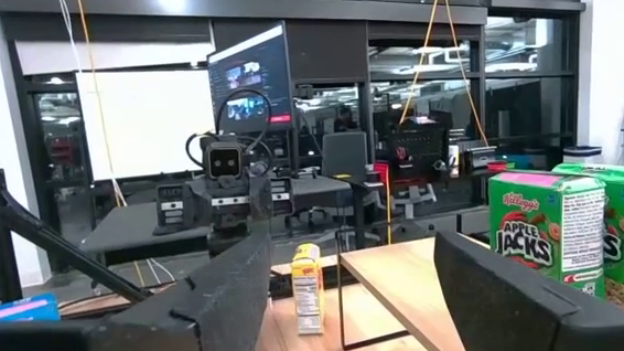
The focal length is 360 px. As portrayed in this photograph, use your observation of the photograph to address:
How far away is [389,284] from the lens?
1.287ft

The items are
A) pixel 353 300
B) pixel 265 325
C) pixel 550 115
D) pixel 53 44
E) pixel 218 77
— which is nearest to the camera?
pixel 265 325

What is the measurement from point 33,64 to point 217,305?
404.9 cm

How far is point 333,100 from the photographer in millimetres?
3591

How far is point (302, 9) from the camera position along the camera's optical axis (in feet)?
11.358

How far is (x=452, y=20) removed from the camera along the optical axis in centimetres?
385.0

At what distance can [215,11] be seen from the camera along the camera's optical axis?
3.318 m

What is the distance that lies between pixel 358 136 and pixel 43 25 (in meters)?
2.924

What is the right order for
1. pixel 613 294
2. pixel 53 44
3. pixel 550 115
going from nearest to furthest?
pixel 613 294 → pixel 53 44 → pixel 550 115

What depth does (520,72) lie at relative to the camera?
14.116 ft

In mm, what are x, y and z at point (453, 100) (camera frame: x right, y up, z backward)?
(1578, 826, -3931)

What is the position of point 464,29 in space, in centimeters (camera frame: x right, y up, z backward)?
(171.6, 163.9, -396.9)

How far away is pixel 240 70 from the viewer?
1494mm

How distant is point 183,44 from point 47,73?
1.190 m

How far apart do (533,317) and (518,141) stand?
5.114m

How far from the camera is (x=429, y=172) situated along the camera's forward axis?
104.25 inches

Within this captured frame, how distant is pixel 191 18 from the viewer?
132.35 inches

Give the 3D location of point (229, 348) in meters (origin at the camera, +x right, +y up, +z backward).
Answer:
(-0.017, -0.035, -0.071)

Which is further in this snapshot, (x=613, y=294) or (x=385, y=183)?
(x=385, y=183)

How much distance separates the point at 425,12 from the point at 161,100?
9.187ft

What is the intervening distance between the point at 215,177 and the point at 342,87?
3.264 m

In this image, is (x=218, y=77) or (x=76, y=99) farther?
(x=76, y=99)

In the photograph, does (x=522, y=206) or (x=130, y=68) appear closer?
(x=522, y=206)
